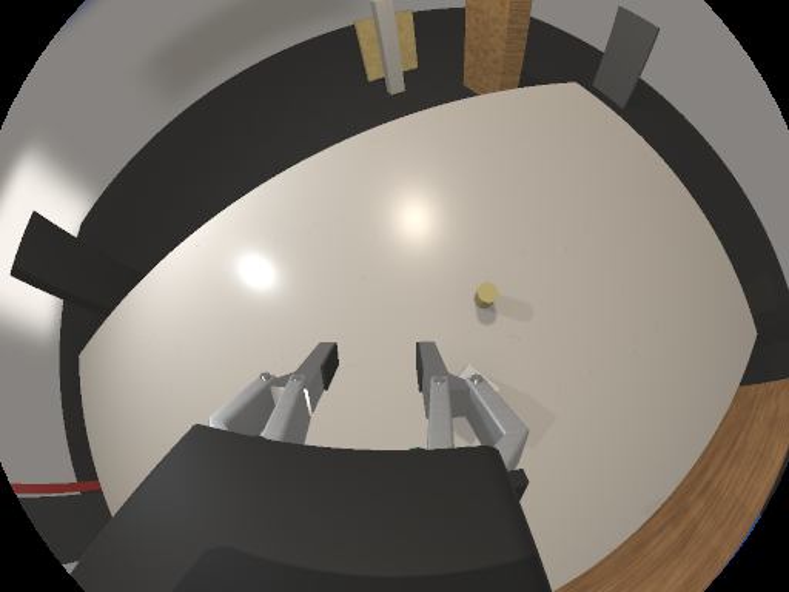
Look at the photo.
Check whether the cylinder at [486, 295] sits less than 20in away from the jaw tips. Yep
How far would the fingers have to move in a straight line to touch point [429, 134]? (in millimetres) 390
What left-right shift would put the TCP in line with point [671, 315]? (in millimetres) right: 424
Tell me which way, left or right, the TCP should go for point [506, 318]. right
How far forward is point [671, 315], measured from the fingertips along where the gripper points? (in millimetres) 106
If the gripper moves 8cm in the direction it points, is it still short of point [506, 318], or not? Yep
